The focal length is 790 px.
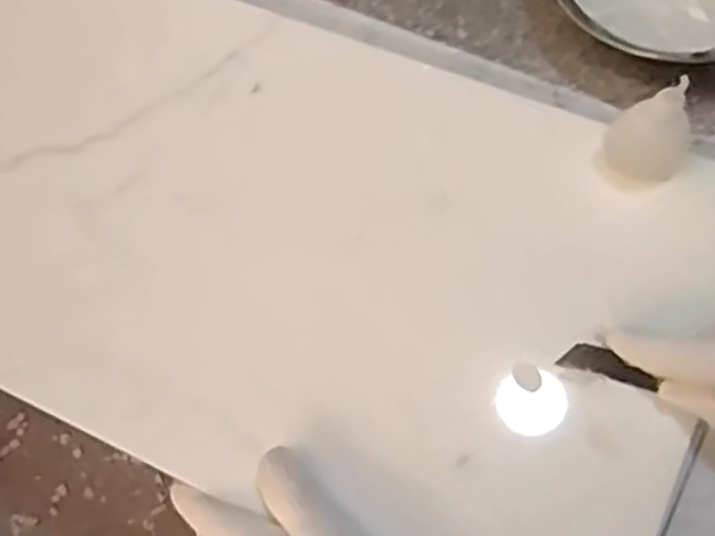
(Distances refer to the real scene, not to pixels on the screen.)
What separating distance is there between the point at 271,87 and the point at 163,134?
7.8cm

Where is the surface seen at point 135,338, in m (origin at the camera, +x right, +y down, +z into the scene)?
(-0.140, 0.045, 0.489)

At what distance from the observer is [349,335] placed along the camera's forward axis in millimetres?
469

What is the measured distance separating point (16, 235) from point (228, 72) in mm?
175

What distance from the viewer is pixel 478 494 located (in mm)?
431

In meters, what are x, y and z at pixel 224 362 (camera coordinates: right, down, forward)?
(-0.081, 0.057, 0.475)

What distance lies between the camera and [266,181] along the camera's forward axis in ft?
1.66

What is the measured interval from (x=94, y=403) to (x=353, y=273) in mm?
176

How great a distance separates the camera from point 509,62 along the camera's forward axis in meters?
0.54

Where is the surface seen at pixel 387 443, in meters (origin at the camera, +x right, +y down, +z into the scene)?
(0.016, 0.099, 0.444)

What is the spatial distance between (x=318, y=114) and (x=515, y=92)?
129 mm

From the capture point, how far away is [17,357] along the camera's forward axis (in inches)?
19.00

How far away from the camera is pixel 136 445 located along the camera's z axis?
18.13 inches

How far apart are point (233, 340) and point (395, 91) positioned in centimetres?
19.1

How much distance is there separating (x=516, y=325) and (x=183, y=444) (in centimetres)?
20.8

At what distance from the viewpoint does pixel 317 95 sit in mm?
520

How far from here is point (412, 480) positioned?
0.44 m

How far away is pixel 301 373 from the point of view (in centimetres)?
46.4
